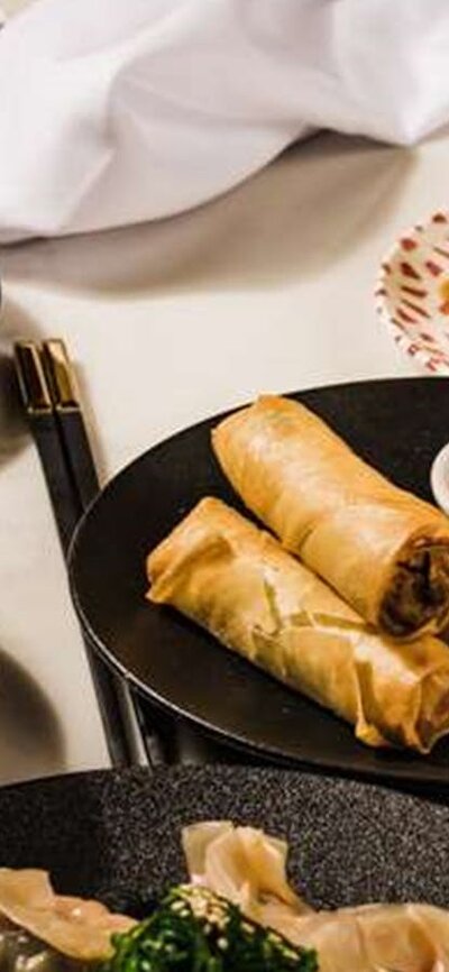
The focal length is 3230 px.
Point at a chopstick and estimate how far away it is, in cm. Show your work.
Pixel: (72, 504)
Endpoints: (35, 342), (126, 763)
Apparent span = √((126 - 35)² + (763 - 342)²) = 431 px
Physical span ≈ 13.5 cm
Distance = focal length · physical span / apparent span = 3230 · 13.5 / 431 = 101.2 cm
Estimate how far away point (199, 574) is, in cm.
91.5
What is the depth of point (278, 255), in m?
1.161
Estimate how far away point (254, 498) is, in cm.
94.6
